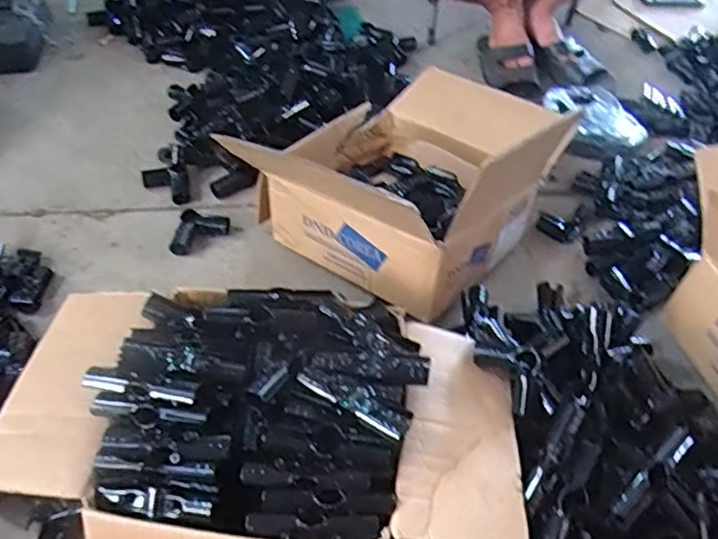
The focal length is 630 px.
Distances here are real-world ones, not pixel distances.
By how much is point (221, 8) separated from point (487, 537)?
50.41 inches

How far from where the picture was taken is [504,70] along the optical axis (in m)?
1.398

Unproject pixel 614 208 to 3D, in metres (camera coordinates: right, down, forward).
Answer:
(0.454, -0.108, 1.122)

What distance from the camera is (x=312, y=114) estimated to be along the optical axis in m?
1.164

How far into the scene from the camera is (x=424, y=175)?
1090mm

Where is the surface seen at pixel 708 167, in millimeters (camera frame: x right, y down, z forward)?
(493, -144, 891)

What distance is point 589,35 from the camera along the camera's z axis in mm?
1567

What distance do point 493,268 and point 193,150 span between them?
23.04 inches

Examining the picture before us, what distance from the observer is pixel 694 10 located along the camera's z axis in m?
1.677

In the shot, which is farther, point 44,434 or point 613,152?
point 613,152

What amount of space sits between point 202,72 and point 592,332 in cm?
98.2

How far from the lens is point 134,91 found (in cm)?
129.5

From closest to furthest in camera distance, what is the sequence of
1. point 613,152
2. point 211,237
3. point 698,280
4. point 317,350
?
point 317,350 → point 698,280 → point 211,237 → point 613,152

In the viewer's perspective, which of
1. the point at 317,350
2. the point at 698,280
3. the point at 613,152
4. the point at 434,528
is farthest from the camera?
the point at 613,152

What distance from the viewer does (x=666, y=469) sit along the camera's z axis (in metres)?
0.661

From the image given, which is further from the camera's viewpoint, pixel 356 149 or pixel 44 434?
pixel 356 149

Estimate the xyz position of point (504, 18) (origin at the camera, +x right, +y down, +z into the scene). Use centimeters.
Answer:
(32.0, -55.1, 139.0)

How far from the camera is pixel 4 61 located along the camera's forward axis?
4.603ft

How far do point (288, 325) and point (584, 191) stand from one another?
670 millimetres

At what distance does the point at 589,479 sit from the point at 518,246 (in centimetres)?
47.5

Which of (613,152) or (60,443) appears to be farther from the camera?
(613,152)

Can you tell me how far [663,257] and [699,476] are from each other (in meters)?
0.432

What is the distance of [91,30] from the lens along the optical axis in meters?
1.458
